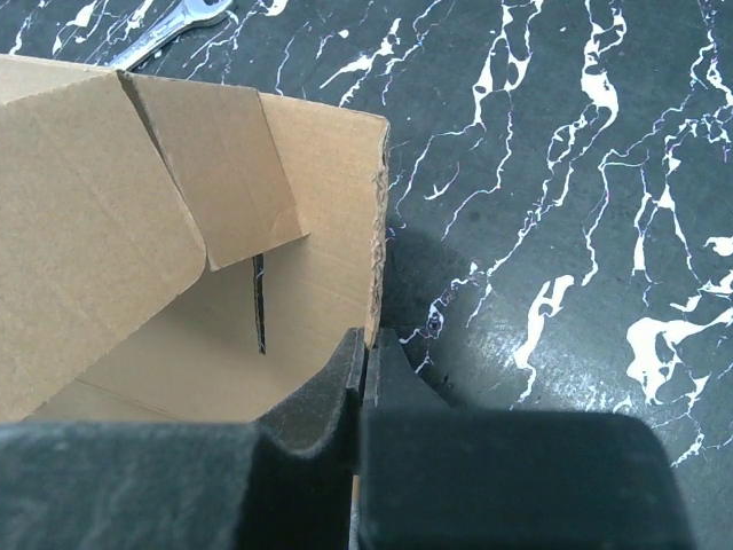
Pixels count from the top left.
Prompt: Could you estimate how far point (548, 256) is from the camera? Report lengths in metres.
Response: 0.250 m.

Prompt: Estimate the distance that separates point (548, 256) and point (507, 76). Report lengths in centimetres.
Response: 10.7 cm.

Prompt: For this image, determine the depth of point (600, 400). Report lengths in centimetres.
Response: 22.8 cm.

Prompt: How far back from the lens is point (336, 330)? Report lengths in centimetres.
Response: 20.9 cm.

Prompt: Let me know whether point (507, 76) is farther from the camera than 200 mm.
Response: Yes.

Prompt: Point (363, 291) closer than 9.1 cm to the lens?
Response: No.

